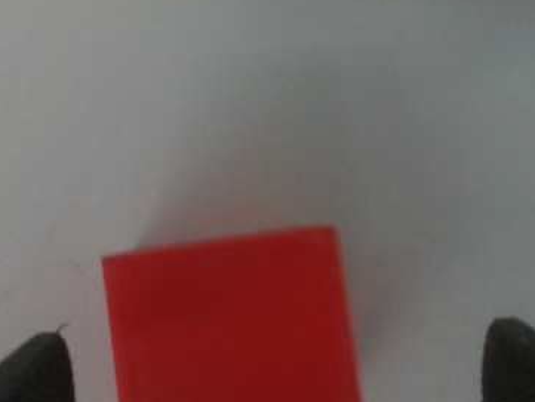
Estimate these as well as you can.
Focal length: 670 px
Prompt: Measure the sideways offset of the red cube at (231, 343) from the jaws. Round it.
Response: left by 1cm

